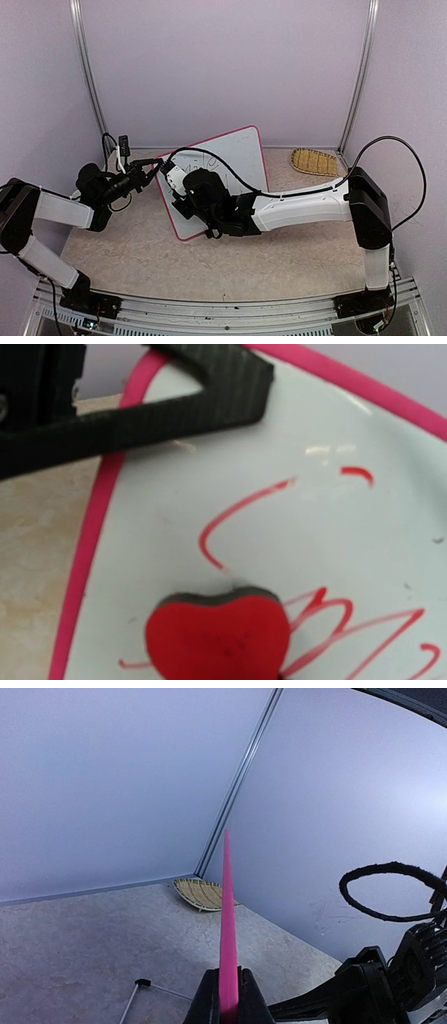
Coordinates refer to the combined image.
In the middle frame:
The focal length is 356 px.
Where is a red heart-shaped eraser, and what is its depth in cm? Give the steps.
Position in the image: (219, 638)
Endpoints: (145, 633), (291, 633)
Span in pixels = 291 - 145 = 146 px
True span ≈ 3.8 cm
Depth = focal length * true span / span in pixels = 356 * 3.8 / 146 = 9.3 cm
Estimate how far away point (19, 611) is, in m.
0.273
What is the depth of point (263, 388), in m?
0.079
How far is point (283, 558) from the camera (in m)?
0.097
